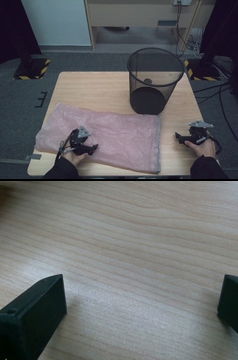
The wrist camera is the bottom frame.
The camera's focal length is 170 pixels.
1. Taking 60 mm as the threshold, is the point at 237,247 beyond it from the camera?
yep
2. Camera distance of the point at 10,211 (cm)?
14.3
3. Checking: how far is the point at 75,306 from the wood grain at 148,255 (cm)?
5.9
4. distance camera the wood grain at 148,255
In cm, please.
11.5
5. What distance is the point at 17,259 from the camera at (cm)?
12.0
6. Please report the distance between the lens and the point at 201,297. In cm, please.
10.1
